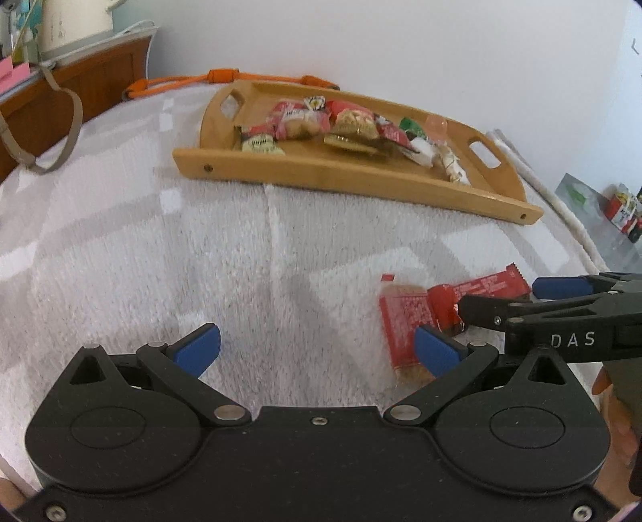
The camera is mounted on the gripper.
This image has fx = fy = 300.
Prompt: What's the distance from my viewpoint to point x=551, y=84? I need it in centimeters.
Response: Around 41.9 cm.

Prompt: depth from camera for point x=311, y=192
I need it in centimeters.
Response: Around 25.1 cm.

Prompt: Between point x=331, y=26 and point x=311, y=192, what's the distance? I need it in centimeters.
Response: Around 45.6 cm.

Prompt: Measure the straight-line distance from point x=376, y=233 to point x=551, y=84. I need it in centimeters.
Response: Around 60.3 cm.

